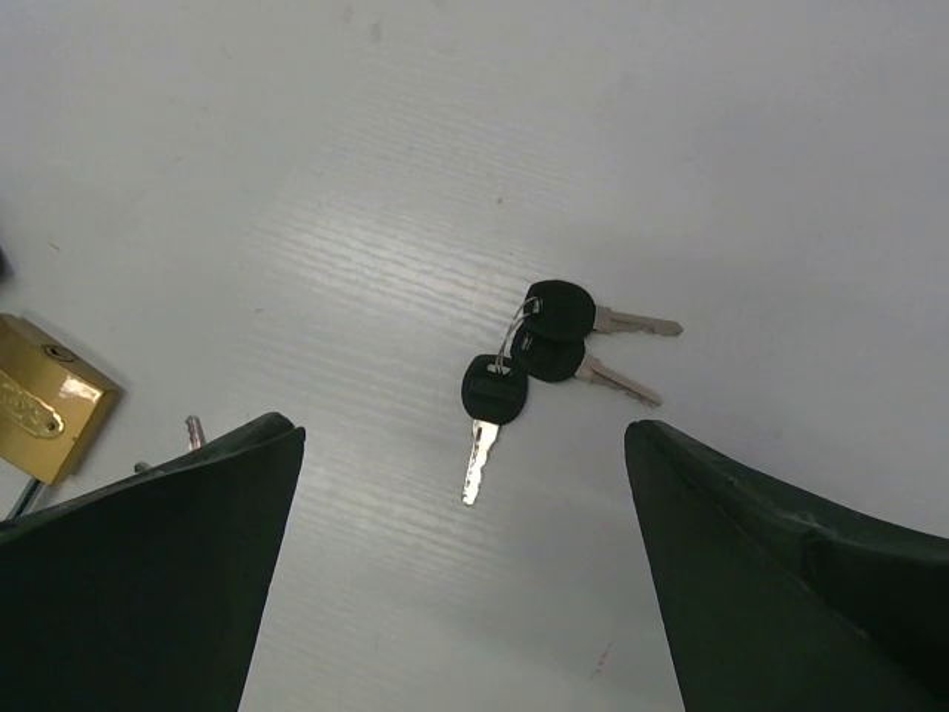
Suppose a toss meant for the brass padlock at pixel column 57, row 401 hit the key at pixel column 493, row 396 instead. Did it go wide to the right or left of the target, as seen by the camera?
right
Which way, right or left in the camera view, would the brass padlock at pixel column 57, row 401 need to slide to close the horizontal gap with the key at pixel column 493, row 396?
right
